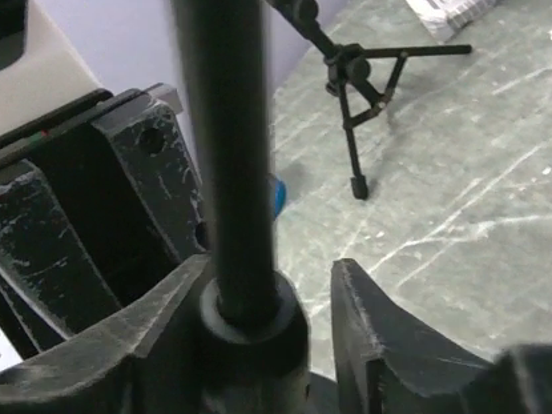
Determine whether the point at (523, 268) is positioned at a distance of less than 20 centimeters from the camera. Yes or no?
No.

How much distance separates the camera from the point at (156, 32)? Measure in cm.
About 67.9 centimeters.

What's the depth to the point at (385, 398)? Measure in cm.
I'd say 6.6 centimeters.

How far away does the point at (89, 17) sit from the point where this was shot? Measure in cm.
I'd say 64.1 centimeters.

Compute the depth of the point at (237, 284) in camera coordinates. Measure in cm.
10.2 centimeters from the camera.

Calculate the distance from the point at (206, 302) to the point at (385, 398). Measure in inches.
2.2 inches or so.

